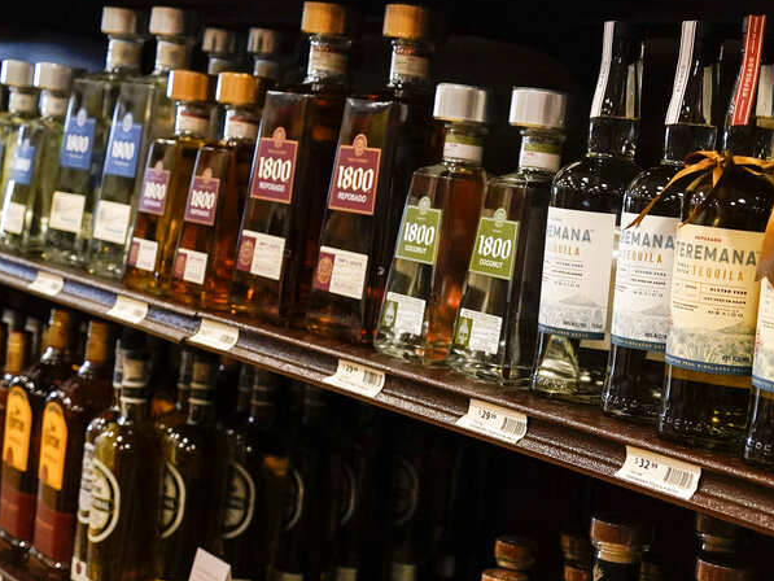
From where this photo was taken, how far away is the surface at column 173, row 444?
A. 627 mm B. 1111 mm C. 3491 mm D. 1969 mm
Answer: D
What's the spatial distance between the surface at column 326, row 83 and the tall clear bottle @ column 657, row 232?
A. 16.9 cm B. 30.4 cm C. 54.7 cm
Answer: C
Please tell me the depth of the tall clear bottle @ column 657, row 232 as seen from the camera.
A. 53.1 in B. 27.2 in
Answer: A
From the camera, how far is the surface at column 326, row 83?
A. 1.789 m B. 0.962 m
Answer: A
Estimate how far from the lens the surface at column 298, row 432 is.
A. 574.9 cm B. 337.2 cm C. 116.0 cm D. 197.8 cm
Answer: D
